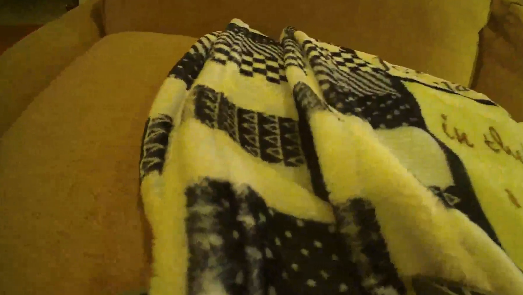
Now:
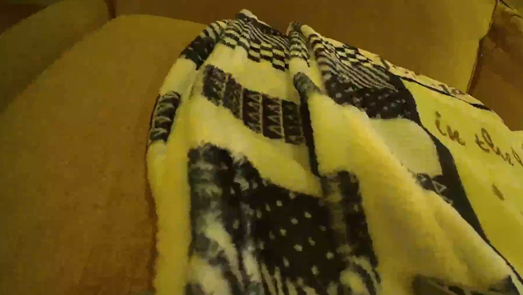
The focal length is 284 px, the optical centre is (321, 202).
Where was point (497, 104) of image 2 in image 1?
[502, 97]
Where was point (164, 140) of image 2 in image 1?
[159, 170]
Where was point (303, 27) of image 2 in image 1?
[296, 33]
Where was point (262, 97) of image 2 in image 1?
[257, 116]
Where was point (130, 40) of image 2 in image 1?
[121, 59]
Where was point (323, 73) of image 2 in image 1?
[320, 82]
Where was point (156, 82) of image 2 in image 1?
[146, 103]
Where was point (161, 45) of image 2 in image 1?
[153, 62]
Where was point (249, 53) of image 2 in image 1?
[241, 67]
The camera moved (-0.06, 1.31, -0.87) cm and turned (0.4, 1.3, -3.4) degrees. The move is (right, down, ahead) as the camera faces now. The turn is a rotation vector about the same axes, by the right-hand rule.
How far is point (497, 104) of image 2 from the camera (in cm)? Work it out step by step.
Same point in image 1: (502, 97)
Lens distortion: too large to triangulate
Depth: about 57.4 cm
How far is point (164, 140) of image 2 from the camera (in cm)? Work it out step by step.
Same point in image 1: (159, 170)
Lens distortion: too large to triangulate
Depth: about 12.9 cm
